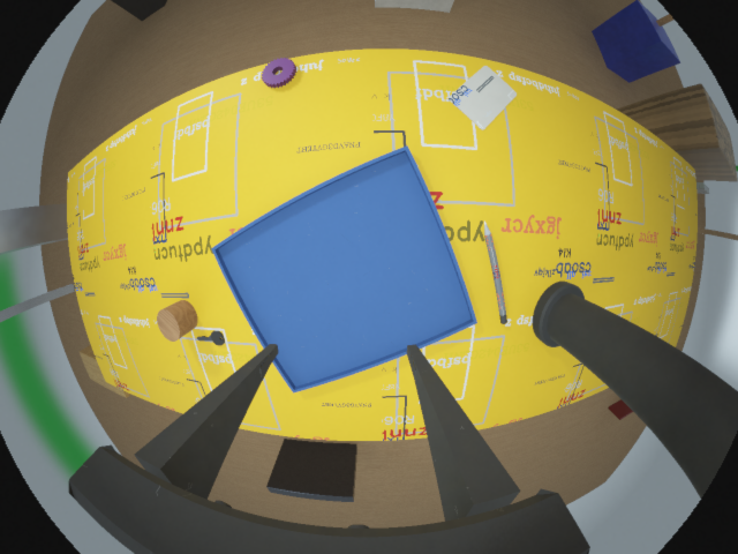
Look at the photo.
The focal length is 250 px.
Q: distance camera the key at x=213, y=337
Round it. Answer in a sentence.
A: The camera sees the key at x=213, y=337 at a depth of 11 in.
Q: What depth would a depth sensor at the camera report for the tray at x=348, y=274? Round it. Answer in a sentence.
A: The tray at x=348, y=274 has a depth from the camera of 10 in.
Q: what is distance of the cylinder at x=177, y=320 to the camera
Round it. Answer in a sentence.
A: The distance from the camera to the cylinder at x=177, y=320 is 9 in.
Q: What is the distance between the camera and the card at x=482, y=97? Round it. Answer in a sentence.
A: Along the camera's viewing axis, the card at x=482, y=97 is 8 in out.
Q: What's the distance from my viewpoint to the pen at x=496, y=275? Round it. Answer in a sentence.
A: The image puts the pen at x=496, y=275 at a depth of 10 in.
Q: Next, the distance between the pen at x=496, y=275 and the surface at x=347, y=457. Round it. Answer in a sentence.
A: The pen at x=496, y=275 and the surface at x=347, y=457 sit about 62 in from each other.
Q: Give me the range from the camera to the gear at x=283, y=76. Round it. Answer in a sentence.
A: The gear at x=283, y=76 is at a depth of 8 in.
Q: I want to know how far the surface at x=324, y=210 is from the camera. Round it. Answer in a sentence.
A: The depth of the surface at x=324, y=210 is 10 in.
